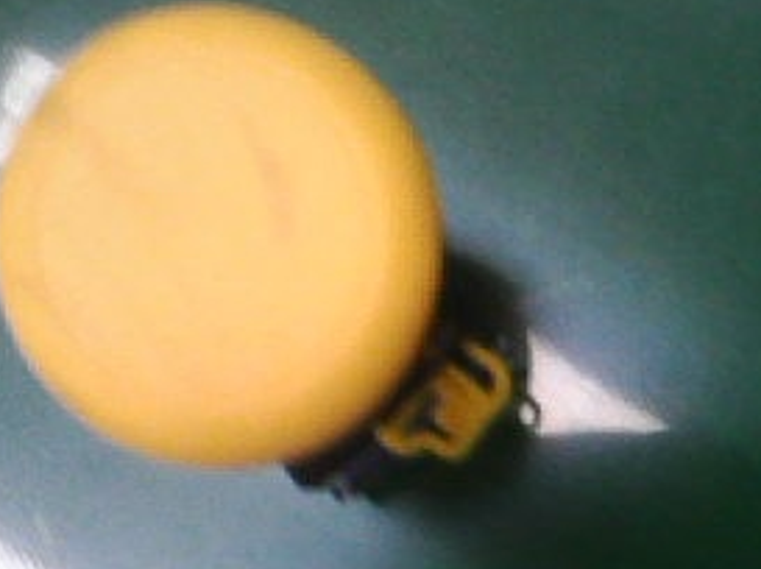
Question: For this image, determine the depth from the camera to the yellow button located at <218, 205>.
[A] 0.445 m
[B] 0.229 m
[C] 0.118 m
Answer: C

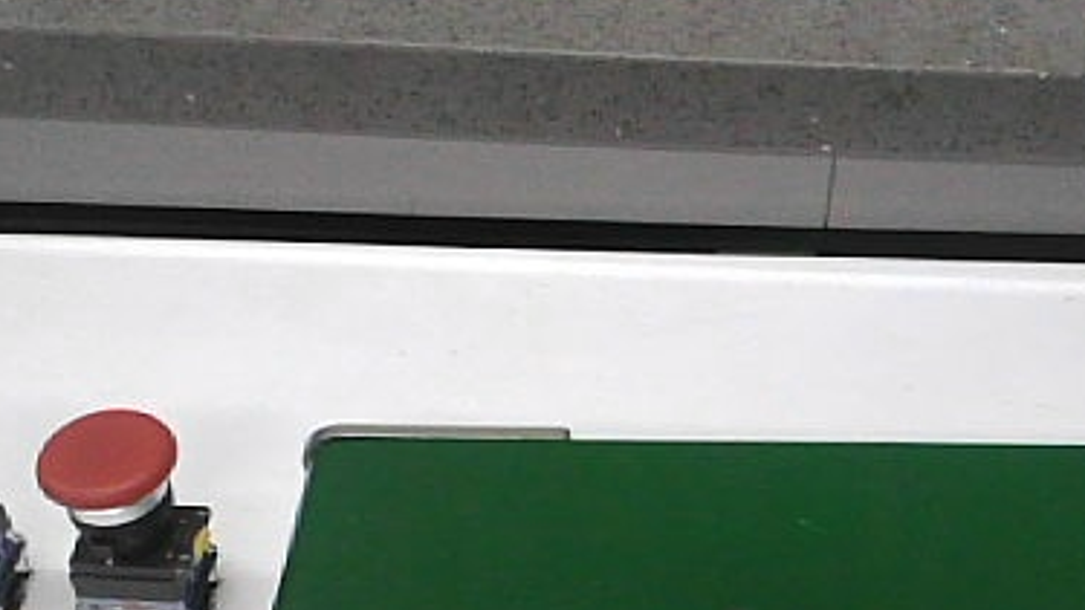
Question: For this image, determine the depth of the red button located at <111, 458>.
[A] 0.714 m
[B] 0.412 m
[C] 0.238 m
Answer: B

